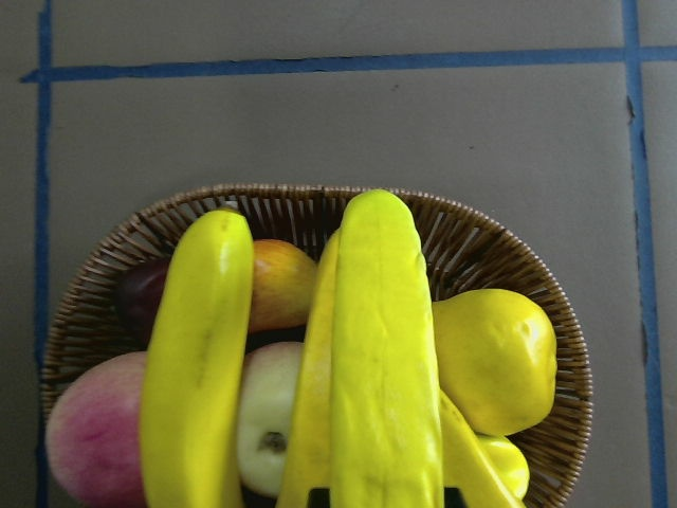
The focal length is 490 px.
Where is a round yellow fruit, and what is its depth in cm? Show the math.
Pixel: (494, 338)
Endpoints: (491, 289), (503, 434)
Size in the image = sqrt((503 - 491)^2 + (434 - 289)^2) = 145 px
True size: about 7.5 cm
Distance from the camera = focal length * true size / size in the image = 490 * 7.5 / 145 = 25.3 cm
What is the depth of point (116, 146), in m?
0.335
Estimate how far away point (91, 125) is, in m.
0.336
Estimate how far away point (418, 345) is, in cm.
12.1
